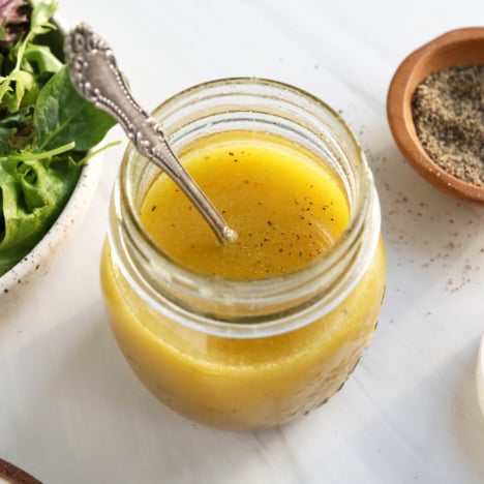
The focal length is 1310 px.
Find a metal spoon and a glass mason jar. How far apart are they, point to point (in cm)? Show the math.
Metal spoon: pixel (130, 115), depth ≈ 36.5 cm
Glass mason jar: pixel (244, 318), depth ≈ 36.2 cm
Offset across the image ≈ 6.5 cm
Depth offset = 36.5 - 36.2 = 0.3 cm
Distance = √(offset across the image² + depth offset²) = √(6.5² + 0.3²) = 6.5 cm
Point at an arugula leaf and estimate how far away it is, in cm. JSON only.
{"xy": [67, 116], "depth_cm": 45.2}
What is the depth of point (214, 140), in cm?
42.1
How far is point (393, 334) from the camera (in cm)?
45.5
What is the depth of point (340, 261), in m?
0.362
